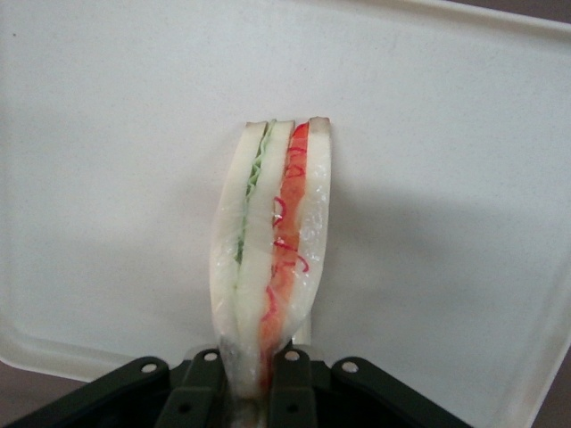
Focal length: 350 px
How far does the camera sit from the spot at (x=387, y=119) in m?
Around 0.191 metres.

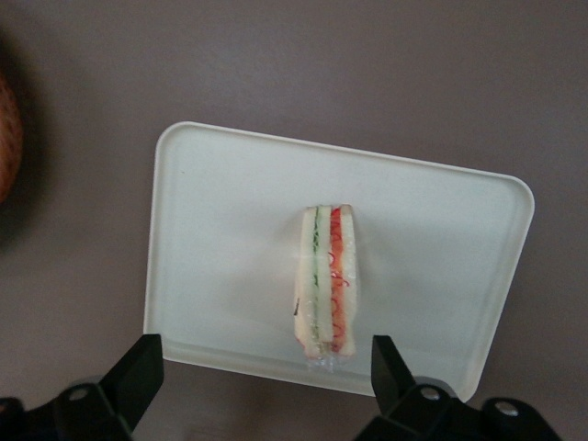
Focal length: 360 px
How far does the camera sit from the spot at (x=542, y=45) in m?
Around 0.323 metres.

